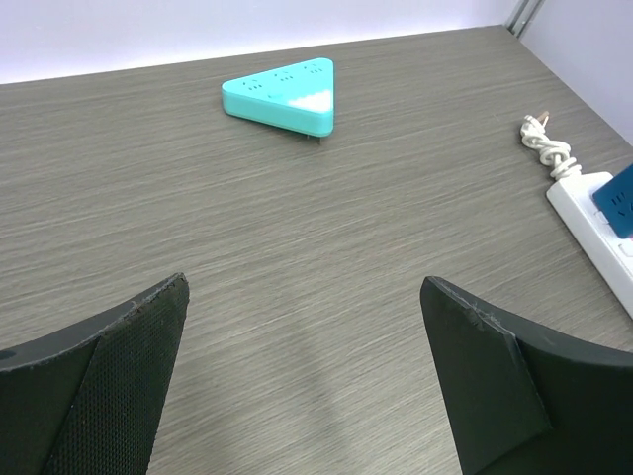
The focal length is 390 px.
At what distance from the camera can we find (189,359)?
309 mm

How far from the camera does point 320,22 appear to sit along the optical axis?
555mm

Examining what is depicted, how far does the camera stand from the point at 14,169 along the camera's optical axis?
37.9 cm

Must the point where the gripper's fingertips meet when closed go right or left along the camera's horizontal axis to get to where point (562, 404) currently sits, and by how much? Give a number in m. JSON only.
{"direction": "right", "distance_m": 0.048}

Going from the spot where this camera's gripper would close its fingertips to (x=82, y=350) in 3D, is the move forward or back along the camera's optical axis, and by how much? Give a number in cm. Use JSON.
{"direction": "back", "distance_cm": 6.9}

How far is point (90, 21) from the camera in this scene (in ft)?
1.432

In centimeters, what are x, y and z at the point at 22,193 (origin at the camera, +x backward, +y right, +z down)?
(-36.7, -28.2, -4.4)

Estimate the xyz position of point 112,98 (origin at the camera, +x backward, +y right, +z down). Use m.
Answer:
(-0.451, -0.240, -0.165)

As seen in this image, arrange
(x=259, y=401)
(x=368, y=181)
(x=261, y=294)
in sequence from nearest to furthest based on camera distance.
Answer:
(x=259, y=401)
(x=261, y=294)
(x=368, y=181)

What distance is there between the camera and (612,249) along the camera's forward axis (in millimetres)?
401

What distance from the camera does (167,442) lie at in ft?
0.906

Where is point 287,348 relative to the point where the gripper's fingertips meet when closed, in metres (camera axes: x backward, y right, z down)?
(-0.176, -0.022, 0.073)

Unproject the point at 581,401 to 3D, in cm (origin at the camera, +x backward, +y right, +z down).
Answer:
(-6.5, 4.5, 2.7)

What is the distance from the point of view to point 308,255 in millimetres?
376

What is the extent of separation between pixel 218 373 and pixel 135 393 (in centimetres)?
21.4

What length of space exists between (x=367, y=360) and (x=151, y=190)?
0.266 metres

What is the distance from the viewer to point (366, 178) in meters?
0.441

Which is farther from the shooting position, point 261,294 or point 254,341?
point 261,294

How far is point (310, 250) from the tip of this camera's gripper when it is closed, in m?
0.231

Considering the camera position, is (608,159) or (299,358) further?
(608,159)

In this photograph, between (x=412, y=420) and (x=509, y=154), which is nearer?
(x=412, y=420)

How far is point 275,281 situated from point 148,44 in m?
0.356

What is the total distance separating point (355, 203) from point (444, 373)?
0.994 ft

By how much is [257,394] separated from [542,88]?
60.8cm

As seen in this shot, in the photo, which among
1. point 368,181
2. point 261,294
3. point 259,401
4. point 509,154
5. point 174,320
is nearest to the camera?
point 174,320

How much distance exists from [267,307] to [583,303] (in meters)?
0.321

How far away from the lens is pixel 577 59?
2.099ft
